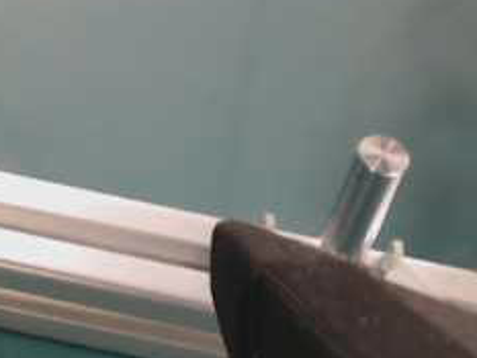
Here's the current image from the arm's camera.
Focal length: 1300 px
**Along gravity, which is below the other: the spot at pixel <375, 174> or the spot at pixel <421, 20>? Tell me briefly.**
The one that's lower is the spot at pixel <421, 20>.

